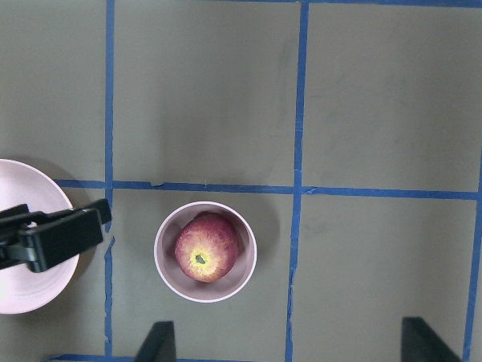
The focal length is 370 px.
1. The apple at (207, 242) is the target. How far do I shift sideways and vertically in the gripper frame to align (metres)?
Move 0.072 metres to the left and 0.024 metres down.
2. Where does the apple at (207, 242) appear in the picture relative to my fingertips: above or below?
The apple at (207, 242) appears above the fingertips in the picture.
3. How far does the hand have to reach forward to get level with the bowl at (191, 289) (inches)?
The bowl at (191, 289) is 11.0 inches ahead.
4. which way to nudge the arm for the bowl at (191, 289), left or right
Left for the bowl at (191, 289).
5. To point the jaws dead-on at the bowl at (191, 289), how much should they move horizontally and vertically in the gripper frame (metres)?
Aligning the claw with the bowl at (191, 289) in the gripper frame takes 0.095 metres to the left and 0.086 metres down.
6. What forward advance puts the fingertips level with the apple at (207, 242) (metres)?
Roughly 0.256 metres ahead of the tips.
